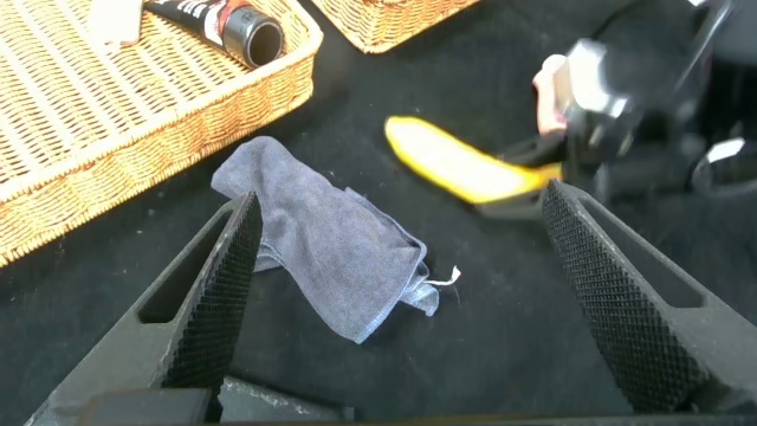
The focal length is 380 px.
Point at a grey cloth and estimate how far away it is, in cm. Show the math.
Location: (350, 256)
Edge pixels: (222, 165), (397, 301)
Apparent span = √((397 - 222)² + (301 - 165)²) = 222 px
Actual span ≈ 15.9 cm
Distance from the camera = focal length × actual span / apparent span = 380 × 15.9 / 222 = 27.2 cm
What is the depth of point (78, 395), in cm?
6.2
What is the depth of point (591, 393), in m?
0.306
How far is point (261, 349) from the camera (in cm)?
27.1
